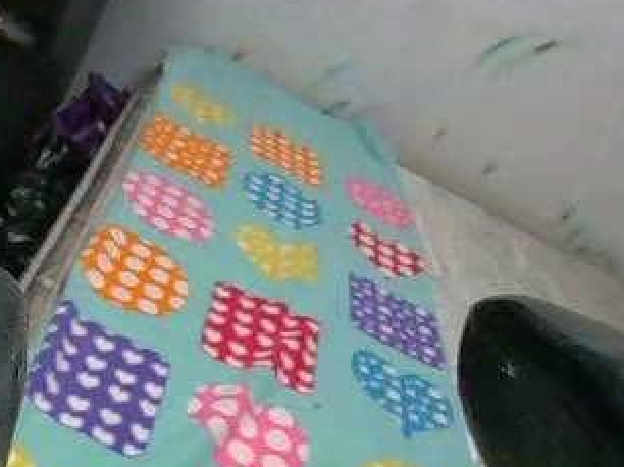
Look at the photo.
1. Could you estimate how far the point at x=357, y=166 is from the camera? Report lengths in cm.
140.5 cm.
2. Along the viewing direction, how far away is the point at x=131, y=156? Report lengths in cm.
99.5 cm.
3. What distance separates the point at x=141, y=347 from the camera? Report lengths in cm.
71.0 cm.
4. Out of the point at x=196, y=337 and the point at x=567, y=433, which one is the farther away?
The point at x=196, y=337.
5. Using depth, how far is the point at x=359, y=414 from the point at x=131, y=156? Report lengths in cm.
42.2 cm.
6. Which sits closer to the camera, the point at x=553, y=353 or the point at x=359, y=414, in this frame?
The point at x=553, y=353.
